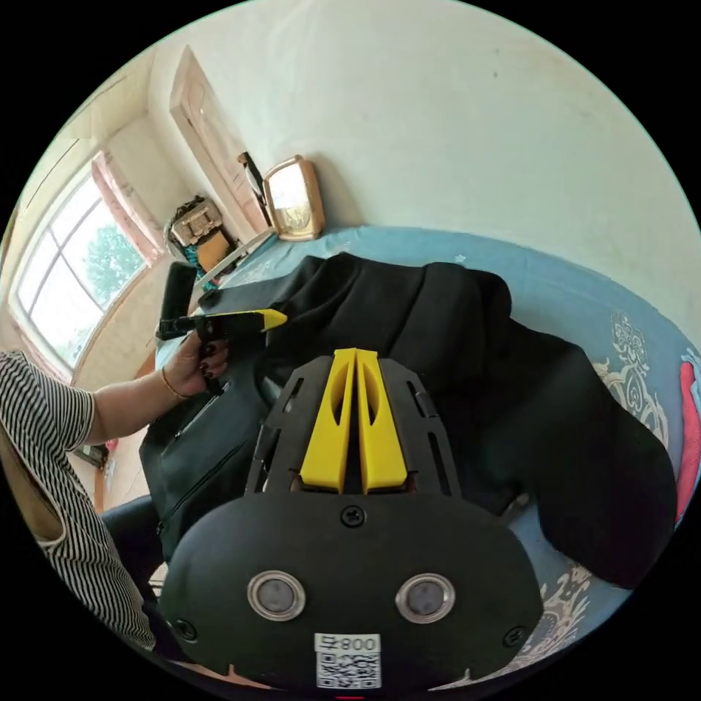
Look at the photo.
**I need the depth offset of the spot at pixel (291, 286) relative to the spot at pixel (516, 423), please.**
296 mm

**I need the depth offset of the spot at pixel (439, 243) relative to the spot at pixel (495, 409), please.**
256 mm

**I need the depth offset of the spot at pixel (251, 265) relative to the spot at pixel (454, 437), please.**
657 mm

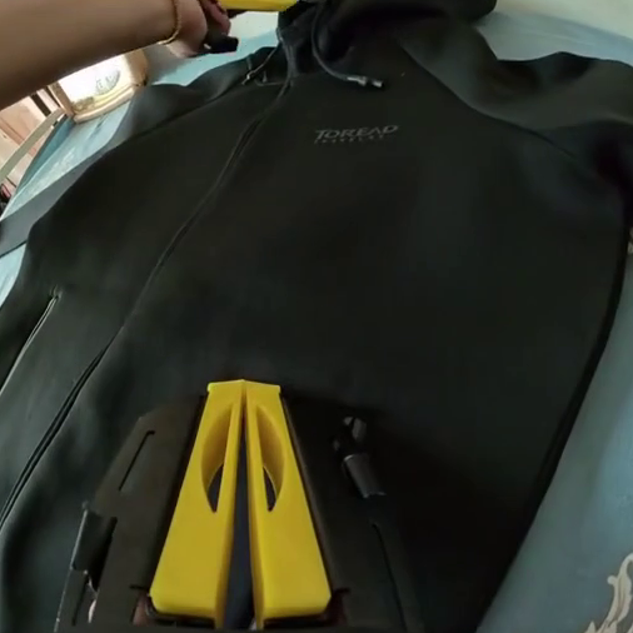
**I need the depth offset of the spot at pixel (410, 408) relative to the spot at pixel (308, 509), please.**
79 mm

**I need the depth offset of the spot at pixel (159, 94) relative to the spot at pixel (443, 388), please.**
265 mm

**I need the depth offset of the spot at pixel (253, 103) relative to the spot at pixel (355, 264), please.**
144 mm

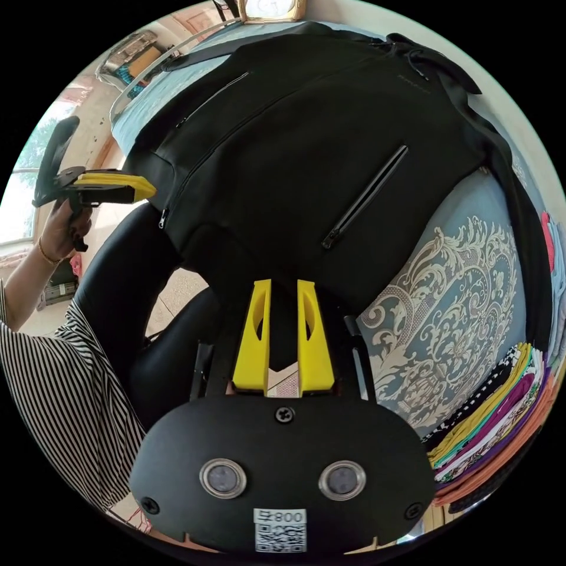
**I need the depth offset of the spot at pixel (399, 170) relative to the spot at pixel (365, 421), please.**
95 mm

**I need the depth offset of the spot at pixel (282, 141) relative to the spot at pixel (238, 376), please.**
88 mm

